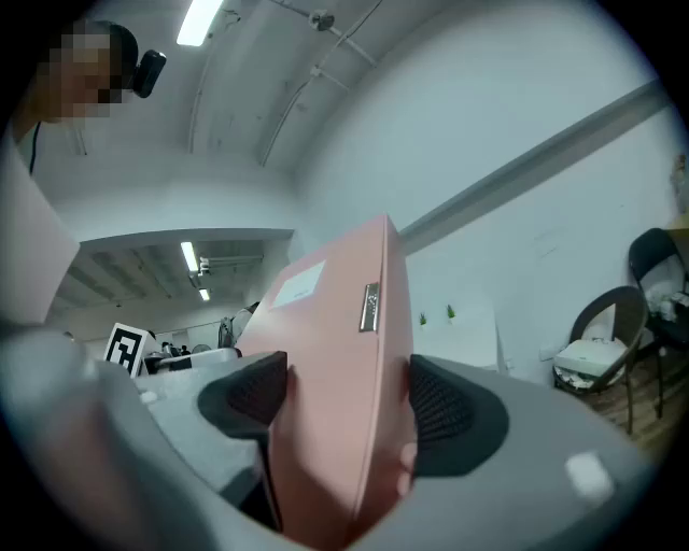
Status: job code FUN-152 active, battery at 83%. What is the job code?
The job code is FUN-152.
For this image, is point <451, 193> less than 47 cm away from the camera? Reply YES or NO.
NO
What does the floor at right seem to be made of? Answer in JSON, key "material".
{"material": "wood"}
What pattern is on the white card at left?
A black-and-white square marker
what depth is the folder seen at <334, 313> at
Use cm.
approx. 10.7 cm
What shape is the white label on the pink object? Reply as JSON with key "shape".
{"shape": "rectangle"}
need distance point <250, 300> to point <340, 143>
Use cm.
approx. 538.7 cm
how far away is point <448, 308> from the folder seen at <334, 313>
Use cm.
approx. 122.3 cm
